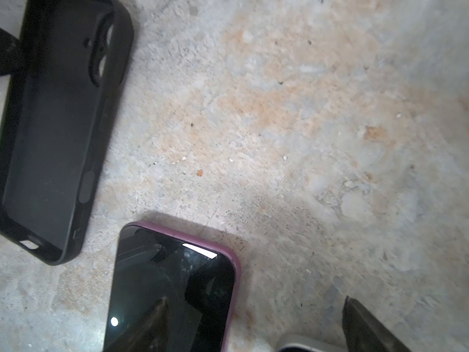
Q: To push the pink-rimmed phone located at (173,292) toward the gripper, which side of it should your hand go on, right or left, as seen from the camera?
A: left
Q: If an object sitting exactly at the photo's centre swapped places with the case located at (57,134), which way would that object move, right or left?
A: left
